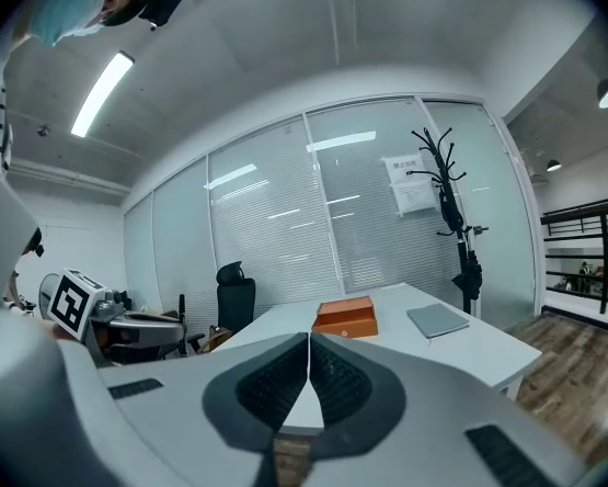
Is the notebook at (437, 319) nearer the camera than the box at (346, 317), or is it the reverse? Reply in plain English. Depth-wise, of the notebook at (437, 319) and the box at (346, 317), the nearer is the notebook.
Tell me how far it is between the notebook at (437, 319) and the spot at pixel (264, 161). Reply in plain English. The spot at pixel (264, 161) lies at a distance from the notebook at (437, 319) of about 163.7 centimeters.
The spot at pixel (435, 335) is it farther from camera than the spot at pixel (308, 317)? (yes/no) No
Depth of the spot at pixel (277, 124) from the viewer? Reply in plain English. From the viewpoint of this photo, the spot at pixel (277, 124) is 143.2 centimeters away.
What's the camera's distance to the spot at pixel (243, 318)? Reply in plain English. From the viewpoint of this photo, the spot at pixel (243, 318) is 109.9 centimeters away.
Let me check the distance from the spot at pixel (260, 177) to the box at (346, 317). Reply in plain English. The spot at pixel (260, 177) and the box at (346, 317) sit about 132.9 centimeters from each other.
